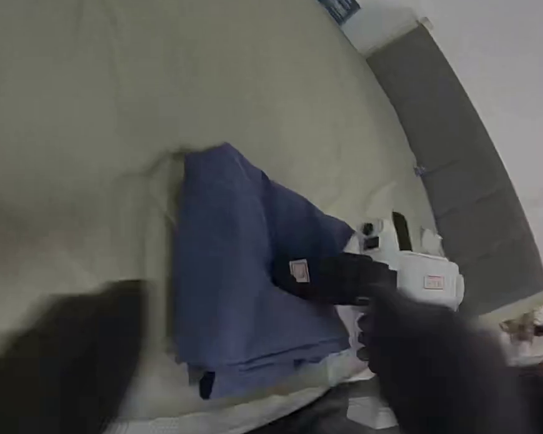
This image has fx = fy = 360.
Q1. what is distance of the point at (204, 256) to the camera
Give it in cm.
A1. 23.9 cm

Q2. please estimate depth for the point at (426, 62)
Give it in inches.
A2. 47.3 in

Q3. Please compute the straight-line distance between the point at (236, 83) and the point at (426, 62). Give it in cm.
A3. 111.0 cm

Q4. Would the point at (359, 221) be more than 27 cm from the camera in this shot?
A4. Yes

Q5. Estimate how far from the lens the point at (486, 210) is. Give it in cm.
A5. 96.6 cm

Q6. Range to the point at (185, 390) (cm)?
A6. 22.3 cm

